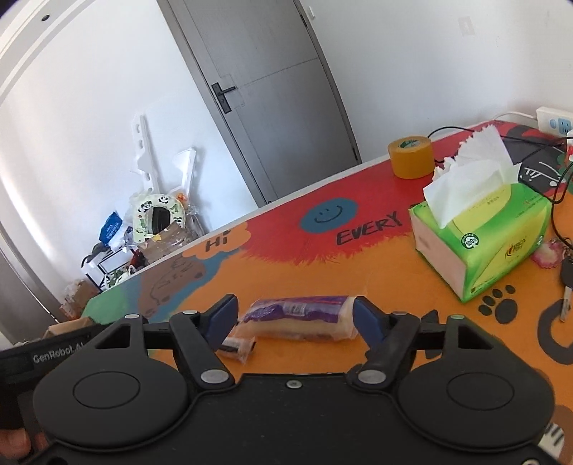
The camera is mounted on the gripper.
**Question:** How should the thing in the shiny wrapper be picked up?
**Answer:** Grip it gently around the middle so the wrapper and whatever is inside don't get crushed.

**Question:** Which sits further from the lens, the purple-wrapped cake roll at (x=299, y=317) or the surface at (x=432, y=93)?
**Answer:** surface at (x=432, y=93)

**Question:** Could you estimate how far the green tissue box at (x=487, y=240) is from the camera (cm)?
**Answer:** 17.6

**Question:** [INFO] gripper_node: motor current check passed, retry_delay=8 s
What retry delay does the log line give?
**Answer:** 8 s

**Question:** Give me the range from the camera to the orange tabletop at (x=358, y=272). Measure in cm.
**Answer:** 29.9

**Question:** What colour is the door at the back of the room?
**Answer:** Grey

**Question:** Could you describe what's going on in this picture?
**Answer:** A black gripper is reaching over a colourful painted table towards a wrapped item. A box of tissues and a roll of tape sit on the right, and some assorted clutter is gathered at the far left. Behind the table are white walls and a grey door.

